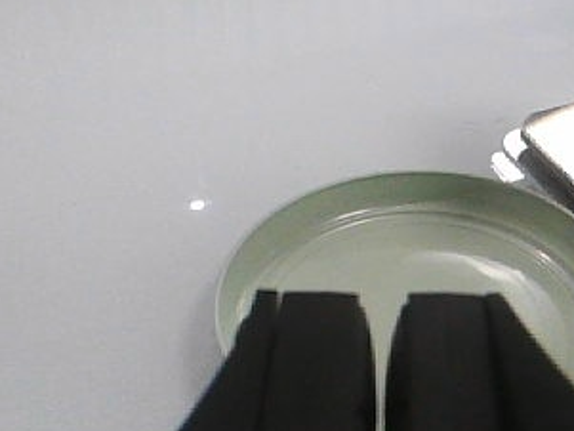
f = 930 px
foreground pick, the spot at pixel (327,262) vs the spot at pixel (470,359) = The spot at pixel (470,359).
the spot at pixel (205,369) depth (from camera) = 0.451 metres.
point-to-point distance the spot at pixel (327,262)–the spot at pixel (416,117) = 0.171 metres.
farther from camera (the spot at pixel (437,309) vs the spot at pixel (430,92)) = The spot at pixel (430,92).
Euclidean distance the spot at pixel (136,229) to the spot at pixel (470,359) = 0.454 metres.
